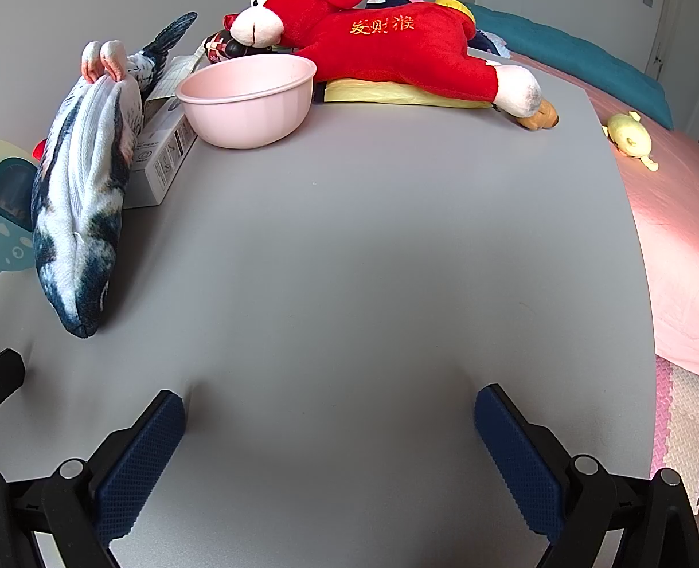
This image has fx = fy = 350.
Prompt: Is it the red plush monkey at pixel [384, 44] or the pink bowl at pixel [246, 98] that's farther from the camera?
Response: The red plush monkey

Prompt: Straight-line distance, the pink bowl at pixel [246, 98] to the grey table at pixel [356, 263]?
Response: 4.2 in

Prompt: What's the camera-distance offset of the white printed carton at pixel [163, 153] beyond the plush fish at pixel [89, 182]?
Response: 2.5 in

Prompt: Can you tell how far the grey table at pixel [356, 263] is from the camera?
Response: 6.0 in

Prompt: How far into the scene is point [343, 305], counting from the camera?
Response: 5.5 in

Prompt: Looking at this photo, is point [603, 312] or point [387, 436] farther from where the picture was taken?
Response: Point [603, 312]

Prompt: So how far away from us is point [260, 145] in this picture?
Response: 8.0 in

